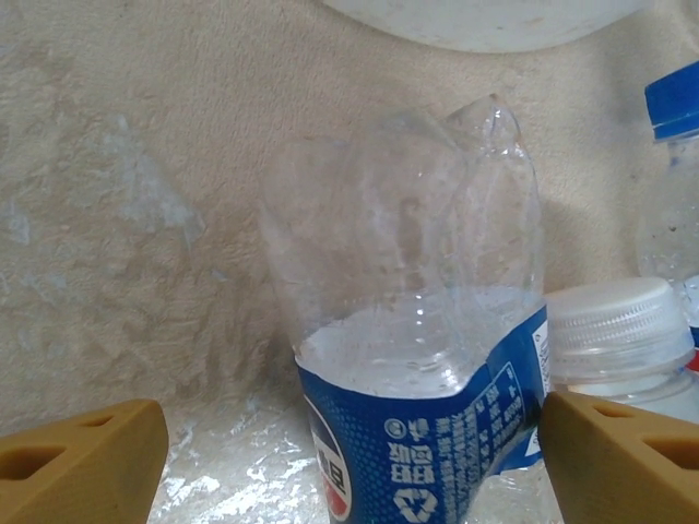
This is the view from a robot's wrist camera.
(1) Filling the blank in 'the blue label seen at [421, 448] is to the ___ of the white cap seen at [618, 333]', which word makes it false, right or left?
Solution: right
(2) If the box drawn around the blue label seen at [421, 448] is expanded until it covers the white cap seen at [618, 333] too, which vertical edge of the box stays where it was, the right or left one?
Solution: left
